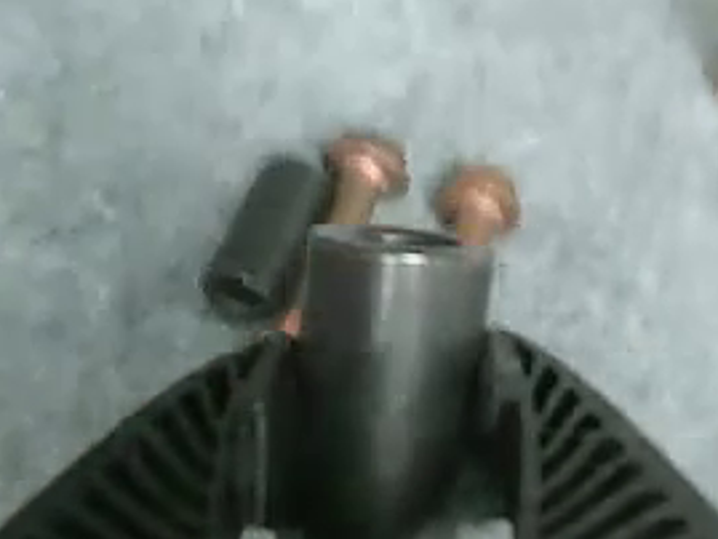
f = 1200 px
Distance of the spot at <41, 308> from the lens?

About 25.2 cm

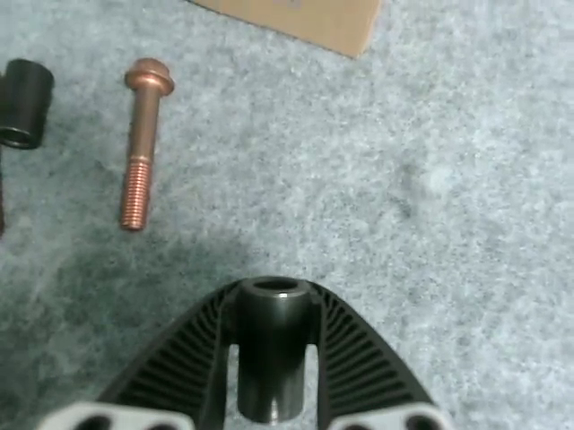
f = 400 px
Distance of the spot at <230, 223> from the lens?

About 16.6 cm

